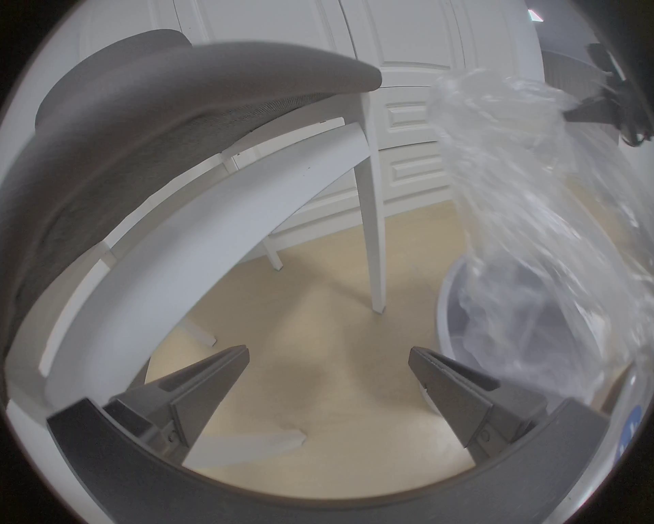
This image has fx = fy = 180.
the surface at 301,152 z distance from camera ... 10.1 centimeters
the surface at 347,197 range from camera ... 57.4 centimeters
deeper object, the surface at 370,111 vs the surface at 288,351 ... the surface at 288,351
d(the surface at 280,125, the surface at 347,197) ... 39.8 centimeters
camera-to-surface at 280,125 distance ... 20.0 centimeters
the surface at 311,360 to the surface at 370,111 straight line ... 44.4 centimeters
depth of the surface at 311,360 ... 36.7 centimeters
